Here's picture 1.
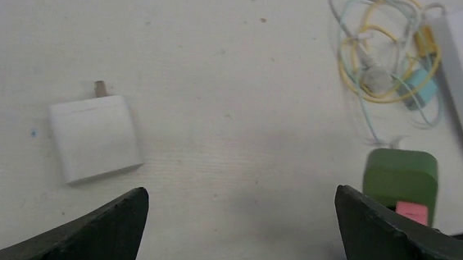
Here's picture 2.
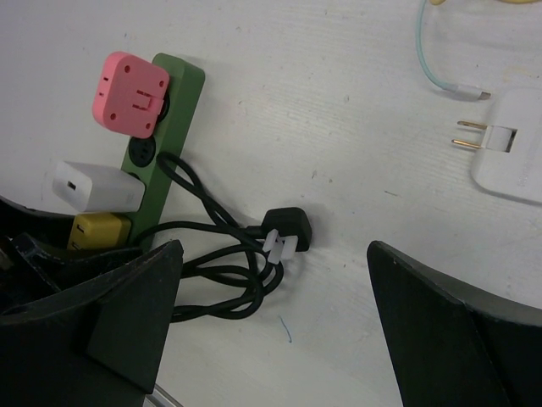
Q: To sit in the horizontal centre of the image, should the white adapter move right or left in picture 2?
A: right
